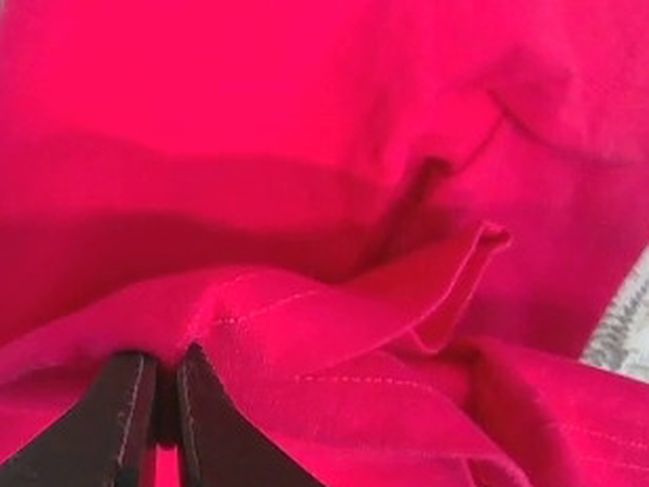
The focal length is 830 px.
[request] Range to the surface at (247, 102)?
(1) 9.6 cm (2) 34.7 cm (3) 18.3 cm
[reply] 3
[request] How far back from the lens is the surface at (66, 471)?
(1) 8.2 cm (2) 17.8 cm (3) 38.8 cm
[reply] 1
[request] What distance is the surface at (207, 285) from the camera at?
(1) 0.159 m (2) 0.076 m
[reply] 1
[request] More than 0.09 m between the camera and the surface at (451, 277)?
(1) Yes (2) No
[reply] 1
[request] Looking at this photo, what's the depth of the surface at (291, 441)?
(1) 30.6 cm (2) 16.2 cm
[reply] 2
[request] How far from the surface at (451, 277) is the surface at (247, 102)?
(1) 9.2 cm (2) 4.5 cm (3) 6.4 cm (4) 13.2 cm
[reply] 3
